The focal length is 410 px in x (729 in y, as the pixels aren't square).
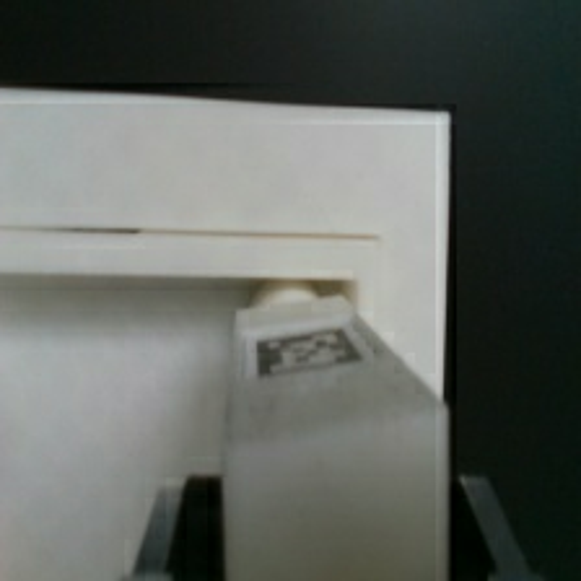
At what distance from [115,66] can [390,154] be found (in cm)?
8.9

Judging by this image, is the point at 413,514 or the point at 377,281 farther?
the point at 377,281

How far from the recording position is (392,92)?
0.144 m

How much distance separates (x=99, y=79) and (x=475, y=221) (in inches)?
5.24

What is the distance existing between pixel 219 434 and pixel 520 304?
0.115 m

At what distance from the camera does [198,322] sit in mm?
140

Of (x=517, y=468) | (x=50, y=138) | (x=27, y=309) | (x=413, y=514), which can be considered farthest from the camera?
(x=517, y=468)

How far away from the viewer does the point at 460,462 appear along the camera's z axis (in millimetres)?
157

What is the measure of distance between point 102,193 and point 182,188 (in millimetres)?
21

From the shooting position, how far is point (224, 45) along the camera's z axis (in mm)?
137

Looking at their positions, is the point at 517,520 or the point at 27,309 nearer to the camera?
the point at 27,309

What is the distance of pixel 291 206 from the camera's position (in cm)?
11.5

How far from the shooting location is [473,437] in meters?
0.157

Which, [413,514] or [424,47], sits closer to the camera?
[413,514]

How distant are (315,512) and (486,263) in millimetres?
115

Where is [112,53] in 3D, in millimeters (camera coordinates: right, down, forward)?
(-59, -43, 134)

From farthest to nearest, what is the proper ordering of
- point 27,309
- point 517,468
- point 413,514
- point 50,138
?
point 517,468 → point 27,309 → point 50,138 → point 413,514

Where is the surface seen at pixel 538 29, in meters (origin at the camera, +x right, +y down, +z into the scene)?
(0.088, -0.052, 0.148)

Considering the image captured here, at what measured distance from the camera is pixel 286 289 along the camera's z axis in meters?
0.121

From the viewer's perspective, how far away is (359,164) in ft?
0.381

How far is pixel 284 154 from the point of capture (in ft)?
0.374

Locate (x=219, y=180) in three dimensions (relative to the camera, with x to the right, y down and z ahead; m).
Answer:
(-0.021, -0.016, 0.113)
